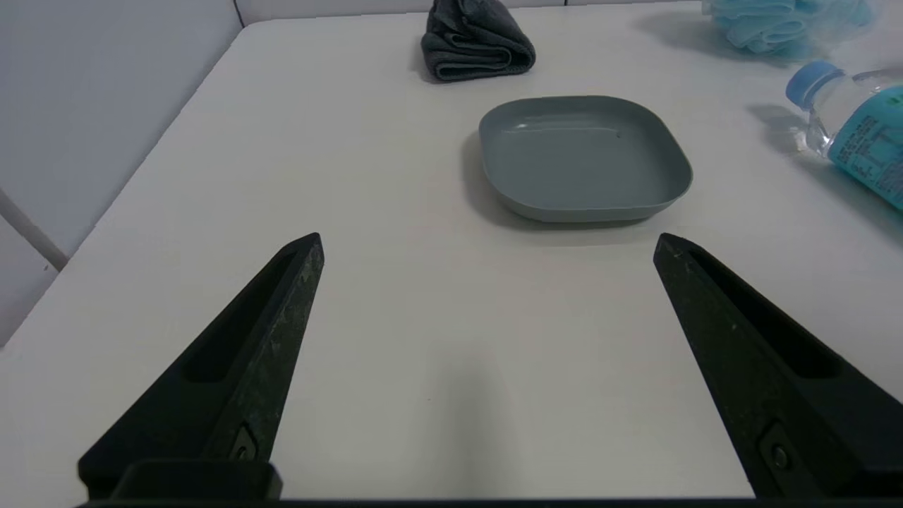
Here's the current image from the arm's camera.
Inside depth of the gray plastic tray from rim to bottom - 0.7 inches
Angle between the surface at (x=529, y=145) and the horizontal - 2°
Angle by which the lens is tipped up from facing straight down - 44°
